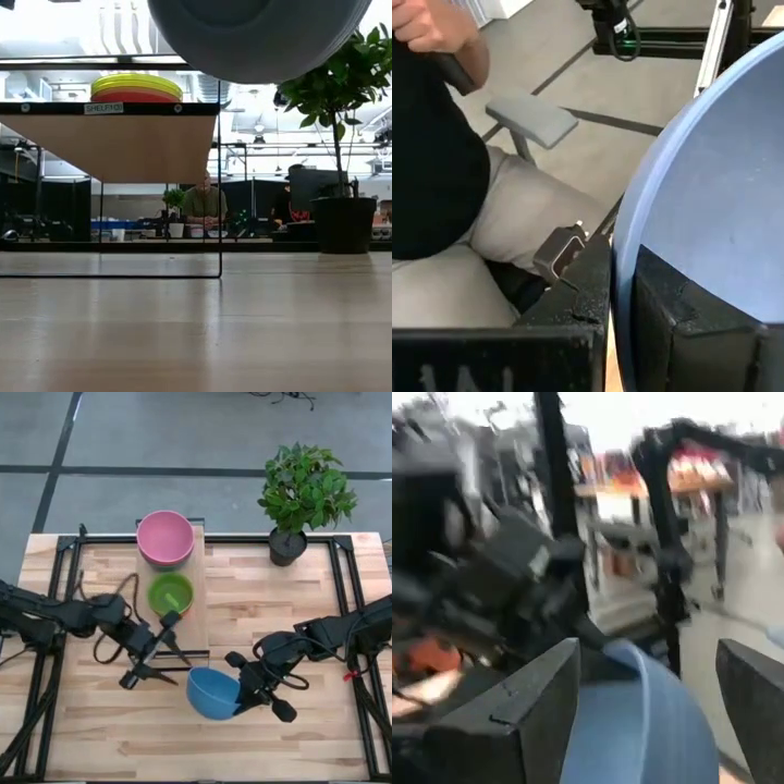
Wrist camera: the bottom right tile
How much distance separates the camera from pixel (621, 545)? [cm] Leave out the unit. 325.7
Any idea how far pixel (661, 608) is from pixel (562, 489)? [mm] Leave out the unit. 357
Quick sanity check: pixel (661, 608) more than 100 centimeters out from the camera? No.
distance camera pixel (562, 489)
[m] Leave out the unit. 0.571
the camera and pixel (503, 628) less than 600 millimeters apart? Yes.
